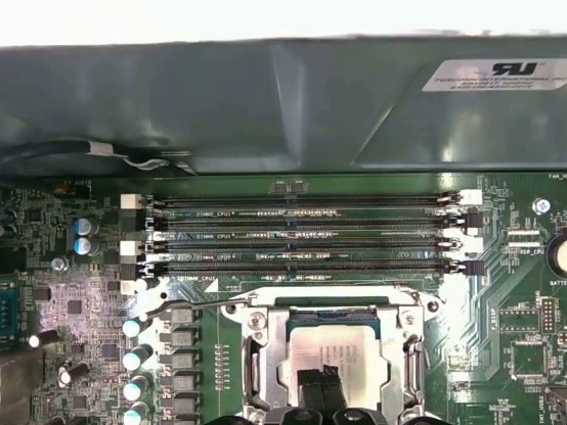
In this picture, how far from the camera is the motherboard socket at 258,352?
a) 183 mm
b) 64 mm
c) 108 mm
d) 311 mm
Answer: a)
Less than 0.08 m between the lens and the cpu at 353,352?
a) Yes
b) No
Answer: b)
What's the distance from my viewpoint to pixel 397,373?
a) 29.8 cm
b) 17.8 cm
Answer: b)
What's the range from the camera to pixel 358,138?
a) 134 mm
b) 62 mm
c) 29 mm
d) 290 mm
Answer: a)
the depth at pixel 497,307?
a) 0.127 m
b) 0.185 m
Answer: b)
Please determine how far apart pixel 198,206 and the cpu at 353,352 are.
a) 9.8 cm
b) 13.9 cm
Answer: a)
